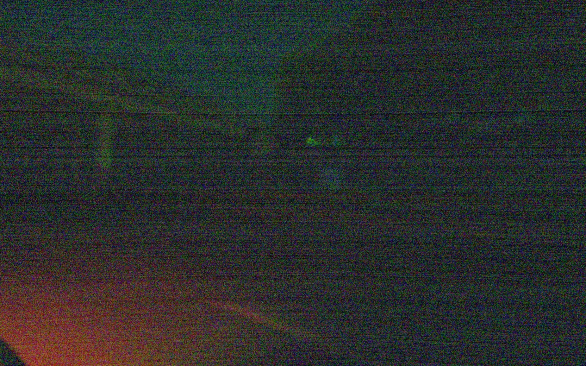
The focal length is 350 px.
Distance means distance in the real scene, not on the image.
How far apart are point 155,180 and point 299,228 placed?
197 feet

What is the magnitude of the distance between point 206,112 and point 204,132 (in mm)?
4113

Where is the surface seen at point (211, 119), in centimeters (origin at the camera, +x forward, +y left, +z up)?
(2951, 690, 523)

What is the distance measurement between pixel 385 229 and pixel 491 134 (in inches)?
2045

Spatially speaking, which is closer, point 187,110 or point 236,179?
point 187,110

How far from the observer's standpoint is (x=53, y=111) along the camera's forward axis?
862 inches

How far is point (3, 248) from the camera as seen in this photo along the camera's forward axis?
781 cm

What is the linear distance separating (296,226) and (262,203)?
6.38ft

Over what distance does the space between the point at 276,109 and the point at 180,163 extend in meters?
36.3

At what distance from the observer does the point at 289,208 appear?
11.5 meters

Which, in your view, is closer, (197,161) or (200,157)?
(200,157)

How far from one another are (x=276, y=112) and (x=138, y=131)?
1225 cm

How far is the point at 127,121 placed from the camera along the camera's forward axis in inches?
1019

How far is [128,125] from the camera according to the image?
2706 centimetres

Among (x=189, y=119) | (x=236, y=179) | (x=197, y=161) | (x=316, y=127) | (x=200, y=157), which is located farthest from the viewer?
(x=197, y=161)

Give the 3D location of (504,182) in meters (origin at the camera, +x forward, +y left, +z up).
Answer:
(24.03, -14.14, 0.01)

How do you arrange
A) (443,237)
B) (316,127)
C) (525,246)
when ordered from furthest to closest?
(316,127) → (443,237) → (525,246)

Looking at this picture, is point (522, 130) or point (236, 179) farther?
point (236, 179)

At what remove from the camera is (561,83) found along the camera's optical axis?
21918mm

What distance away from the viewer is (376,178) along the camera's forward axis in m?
31.9

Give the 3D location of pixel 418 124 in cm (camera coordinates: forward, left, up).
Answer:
(2371, -837, 384)

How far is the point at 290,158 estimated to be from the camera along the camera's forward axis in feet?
148

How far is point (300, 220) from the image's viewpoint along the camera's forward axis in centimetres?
920
